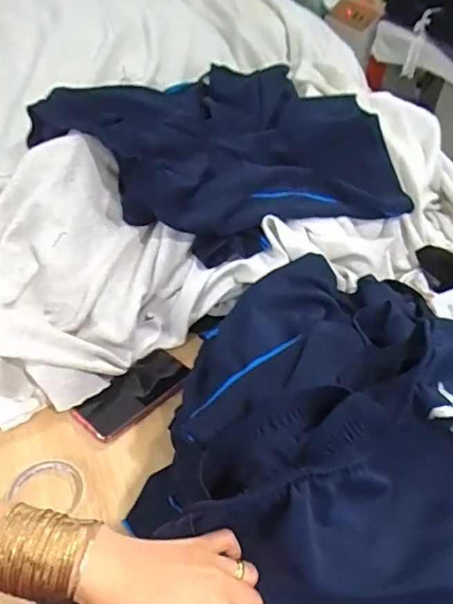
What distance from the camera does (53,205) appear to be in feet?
2.30

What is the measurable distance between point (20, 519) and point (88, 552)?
0.162ft

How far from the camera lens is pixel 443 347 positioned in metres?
0.46

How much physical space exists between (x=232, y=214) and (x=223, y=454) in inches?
15.18

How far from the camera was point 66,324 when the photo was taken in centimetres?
68.6

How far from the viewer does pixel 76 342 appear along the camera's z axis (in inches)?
26.00

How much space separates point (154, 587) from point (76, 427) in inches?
14.98

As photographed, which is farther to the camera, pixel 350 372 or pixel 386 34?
pixel 386 34

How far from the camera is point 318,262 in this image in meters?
0.68

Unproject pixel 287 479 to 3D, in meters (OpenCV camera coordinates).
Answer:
(0.045, 0.130, 0.366)

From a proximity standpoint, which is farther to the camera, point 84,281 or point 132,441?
point 84,281

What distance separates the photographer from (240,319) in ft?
1.95

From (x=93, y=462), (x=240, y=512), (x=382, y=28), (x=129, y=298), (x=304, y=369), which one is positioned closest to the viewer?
(x=240, y=512)

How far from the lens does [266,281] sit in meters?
0.64

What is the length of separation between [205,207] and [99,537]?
490mm

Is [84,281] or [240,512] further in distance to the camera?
[84,281]

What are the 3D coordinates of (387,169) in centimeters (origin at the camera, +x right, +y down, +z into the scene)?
(26.1, -21.5, 82.3)

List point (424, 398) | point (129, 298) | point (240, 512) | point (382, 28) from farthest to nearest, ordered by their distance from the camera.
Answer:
point (382, 28)
point (129, 298)
point (424, 398)
point (240, 512)

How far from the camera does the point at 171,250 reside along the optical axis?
726mm

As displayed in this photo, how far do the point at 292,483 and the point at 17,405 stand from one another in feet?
1.40

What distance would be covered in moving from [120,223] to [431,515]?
1.788 ft

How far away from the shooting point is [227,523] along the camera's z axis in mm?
379

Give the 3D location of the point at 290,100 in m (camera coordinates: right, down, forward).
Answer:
(0.108, -0.340, 0.864)
